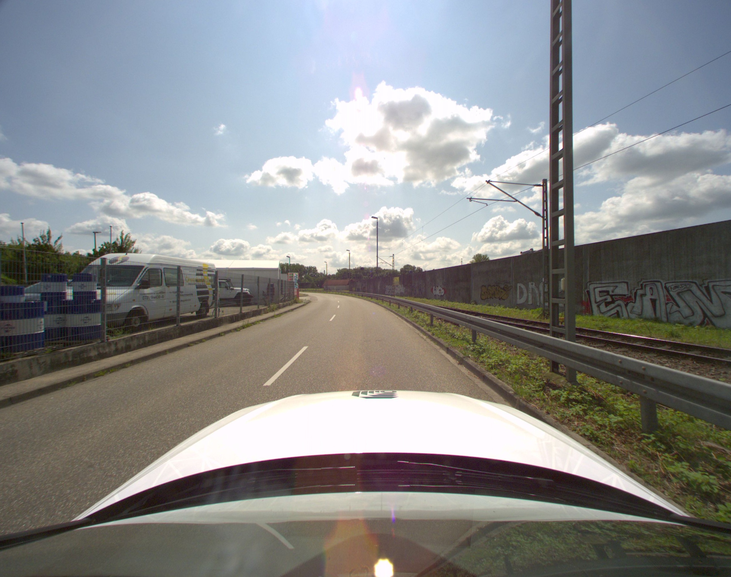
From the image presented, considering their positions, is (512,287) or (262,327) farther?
(512,287)

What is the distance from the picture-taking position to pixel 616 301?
13.8 m

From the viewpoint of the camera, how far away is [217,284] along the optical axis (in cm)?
1115

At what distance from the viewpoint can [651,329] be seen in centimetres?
976

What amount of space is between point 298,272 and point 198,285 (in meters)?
27.1

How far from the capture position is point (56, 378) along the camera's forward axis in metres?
4.69

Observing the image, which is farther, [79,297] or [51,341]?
[79,297]

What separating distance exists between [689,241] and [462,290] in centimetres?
1816

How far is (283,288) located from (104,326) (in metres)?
16.5

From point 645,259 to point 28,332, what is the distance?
67.2 ft

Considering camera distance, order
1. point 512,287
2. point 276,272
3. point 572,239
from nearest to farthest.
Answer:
point 572,239, point 512,287, point 276,272

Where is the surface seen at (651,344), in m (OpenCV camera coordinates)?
(8.31, 1.69, 8.10)

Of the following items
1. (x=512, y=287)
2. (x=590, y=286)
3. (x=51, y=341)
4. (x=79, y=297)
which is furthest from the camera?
(x=512, y=287)

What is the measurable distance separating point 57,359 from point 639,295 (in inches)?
788

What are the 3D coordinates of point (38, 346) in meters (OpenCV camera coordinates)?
(-6.28, 1.11, 5.17)

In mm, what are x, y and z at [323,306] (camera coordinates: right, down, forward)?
(-3912, 1596, 22557)

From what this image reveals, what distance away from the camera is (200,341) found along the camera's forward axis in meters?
8.34

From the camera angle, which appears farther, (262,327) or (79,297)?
(262,327)

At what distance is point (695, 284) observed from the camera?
1092 cm

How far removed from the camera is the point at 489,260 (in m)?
24.3

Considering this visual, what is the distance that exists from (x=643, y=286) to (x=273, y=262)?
80.0 feet

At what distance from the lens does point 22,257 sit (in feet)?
78.6

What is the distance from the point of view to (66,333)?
599 centimetres
